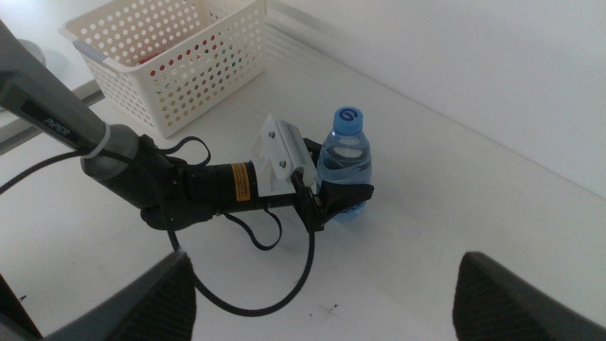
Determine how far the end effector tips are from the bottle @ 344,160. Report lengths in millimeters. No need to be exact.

361 mm.

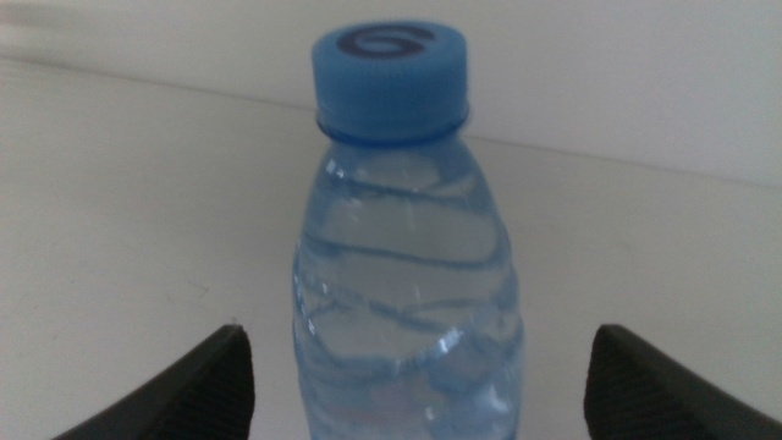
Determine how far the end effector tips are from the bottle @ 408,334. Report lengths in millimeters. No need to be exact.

144 mm.

